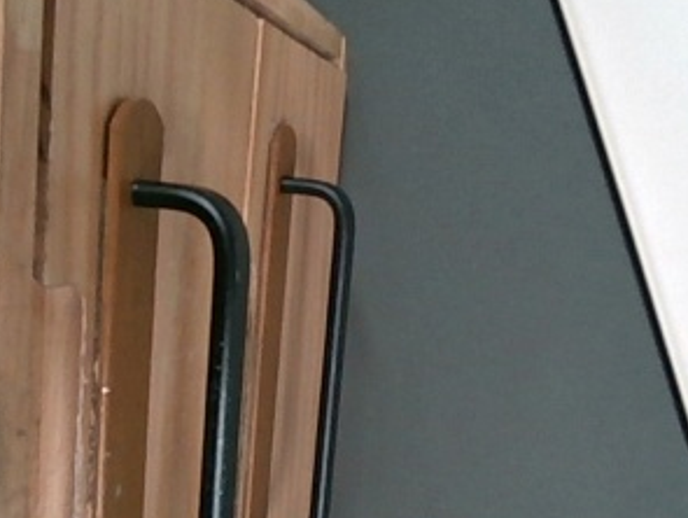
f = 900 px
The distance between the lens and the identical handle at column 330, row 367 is 0.39m.
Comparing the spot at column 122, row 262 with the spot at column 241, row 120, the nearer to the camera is the spot at column 122, row 262.
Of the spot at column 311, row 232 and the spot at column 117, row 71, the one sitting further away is the spot at column 311, row 232.
